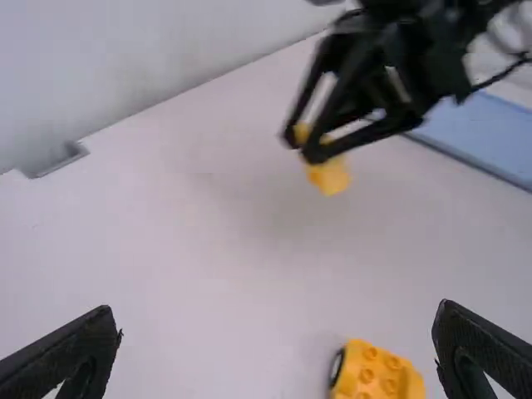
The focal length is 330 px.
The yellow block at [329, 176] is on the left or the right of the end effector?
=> right
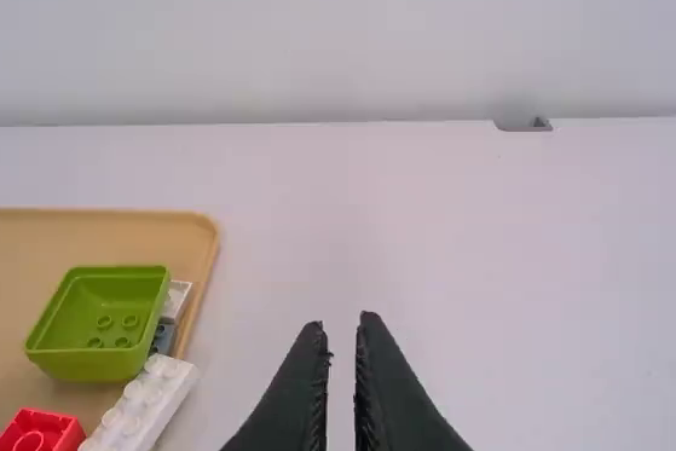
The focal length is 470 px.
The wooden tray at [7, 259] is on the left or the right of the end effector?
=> left
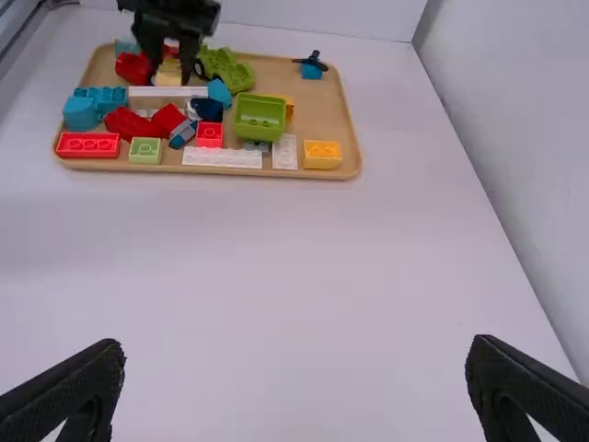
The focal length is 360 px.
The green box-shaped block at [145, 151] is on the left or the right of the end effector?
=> left
